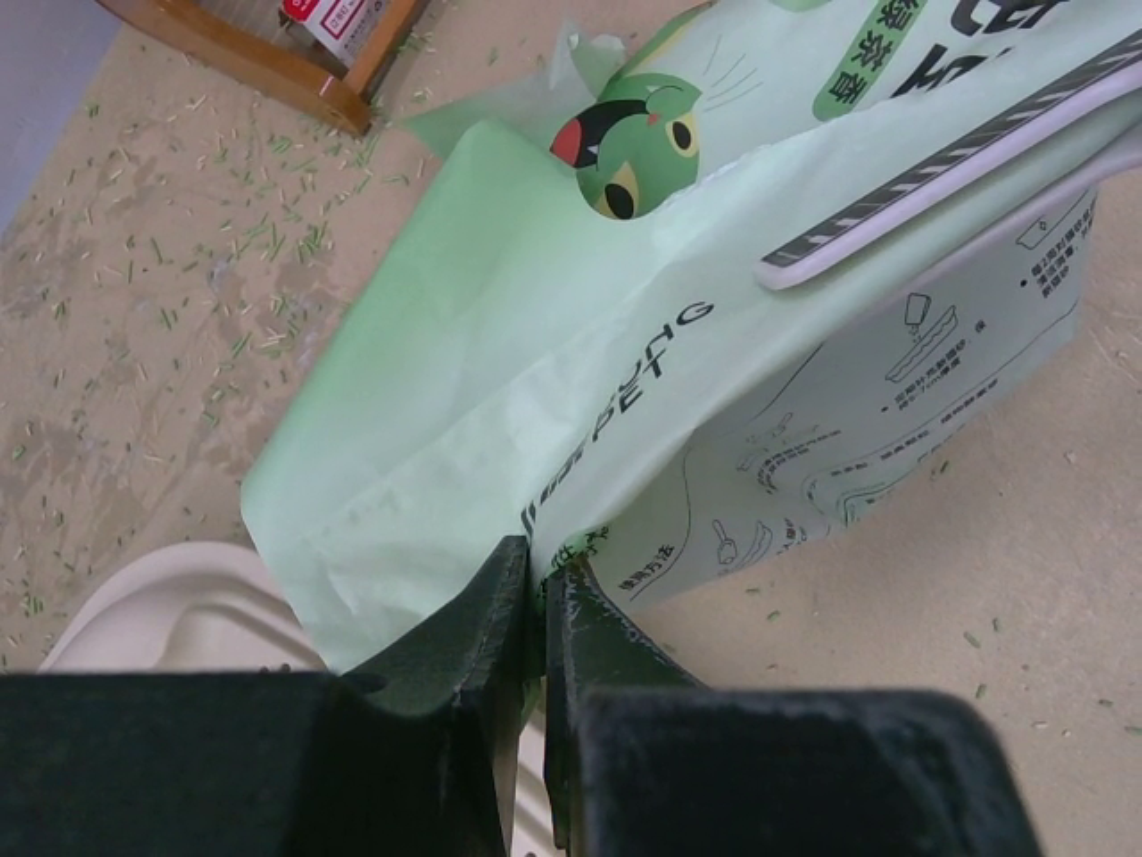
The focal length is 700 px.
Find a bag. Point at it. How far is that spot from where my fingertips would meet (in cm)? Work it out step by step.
Where the fingertips would meet: at (541, 551), depth: about 14.8 cm
Bag: at (671, 391), depth: about 12.2 cm
Forward = object depth - fingertip depth = 12.2 - 14.8 = -2.6 cm
Right of the fingertips: about 2.4 cm
Down from the fingertips: about -3.2 cm
Total distance = sqrt(forward^2 + right^2 + down^2) = sqrt((-2.6)^2 + 2.4^2 + (-3.2)^2) = 4.8 cm
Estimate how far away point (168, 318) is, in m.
0.353
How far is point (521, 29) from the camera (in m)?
0.326
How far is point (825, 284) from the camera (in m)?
0.116
